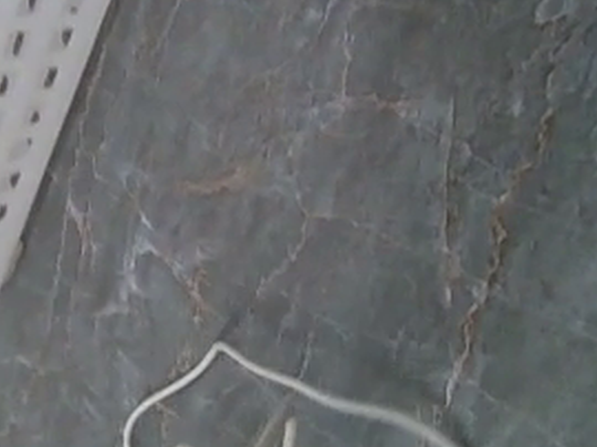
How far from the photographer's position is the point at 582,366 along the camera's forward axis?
143mm

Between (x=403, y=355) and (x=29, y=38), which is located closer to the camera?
(x=403, y=355)

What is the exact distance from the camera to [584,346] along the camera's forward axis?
14.3 centimetres

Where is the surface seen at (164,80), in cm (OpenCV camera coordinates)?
(-3.2, -3.4, 20.6)

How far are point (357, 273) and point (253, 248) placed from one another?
2.8cm

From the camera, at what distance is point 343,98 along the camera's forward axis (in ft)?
0.562

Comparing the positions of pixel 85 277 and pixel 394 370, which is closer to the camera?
pixel 394 370

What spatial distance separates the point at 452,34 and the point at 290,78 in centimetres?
3.8

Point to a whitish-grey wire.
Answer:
(326, 399)

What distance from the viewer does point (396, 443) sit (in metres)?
0.168

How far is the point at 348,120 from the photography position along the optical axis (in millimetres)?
171

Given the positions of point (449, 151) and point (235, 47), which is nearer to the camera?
point (449, 151)

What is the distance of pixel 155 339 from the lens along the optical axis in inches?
8.42

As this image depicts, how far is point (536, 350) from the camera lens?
0.148 meters

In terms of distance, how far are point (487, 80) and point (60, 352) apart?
14.9cm

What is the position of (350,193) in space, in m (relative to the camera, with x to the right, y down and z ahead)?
(0.010, -0.006, 0.172)

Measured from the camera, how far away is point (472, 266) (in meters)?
0.155
